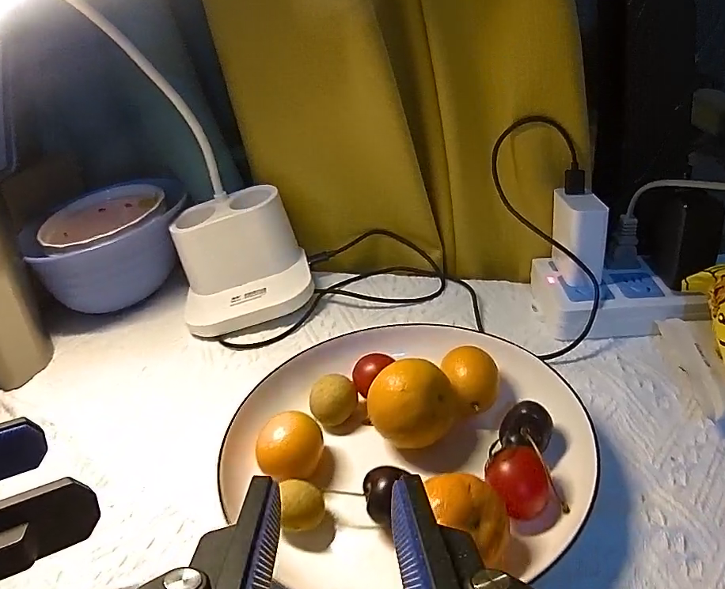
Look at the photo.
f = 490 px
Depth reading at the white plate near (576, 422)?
21.4 centimetres
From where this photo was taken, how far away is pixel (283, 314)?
35.1 centimetres
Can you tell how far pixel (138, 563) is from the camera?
19.2 centimetres
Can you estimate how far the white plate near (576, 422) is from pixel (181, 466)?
21.1 centimetres
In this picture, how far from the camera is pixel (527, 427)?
21.4 centimetres
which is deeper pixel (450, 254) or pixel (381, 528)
Pixel (450, 254)
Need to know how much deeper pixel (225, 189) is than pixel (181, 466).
13.2 centimetres
